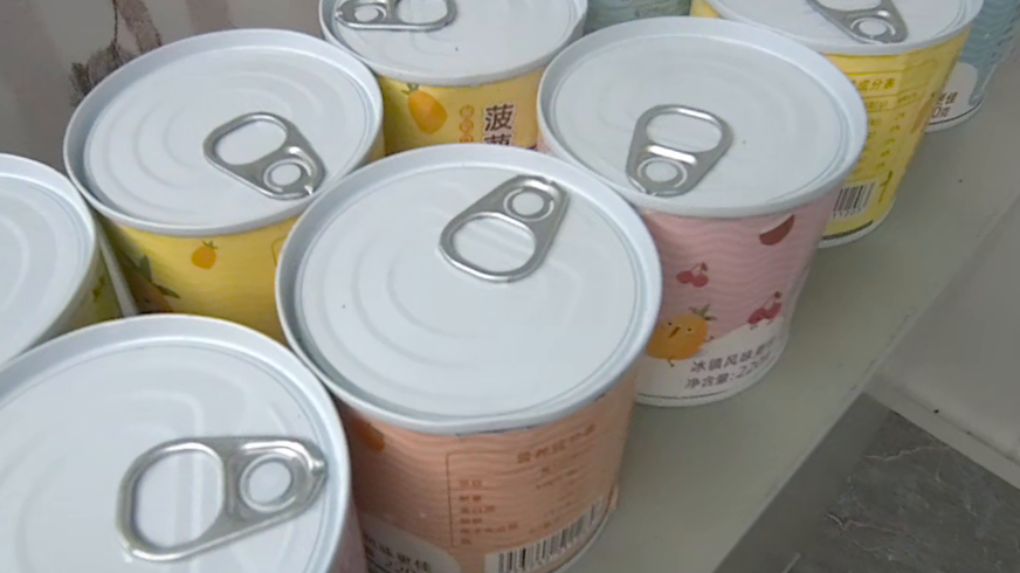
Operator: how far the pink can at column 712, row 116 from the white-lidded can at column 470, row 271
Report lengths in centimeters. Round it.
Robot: Around 7 cm, point to point.
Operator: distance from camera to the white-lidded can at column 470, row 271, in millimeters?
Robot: 158 mm.
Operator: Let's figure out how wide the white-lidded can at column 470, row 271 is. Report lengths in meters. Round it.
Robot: That'd be about 0.06 m.
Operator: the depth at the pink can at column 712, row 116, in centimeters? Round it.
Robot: The camera is 19 cm from the pink can at column 712, row 116.
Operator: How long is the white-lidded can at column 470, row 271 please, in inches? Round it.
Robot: Best guess, 4 in.
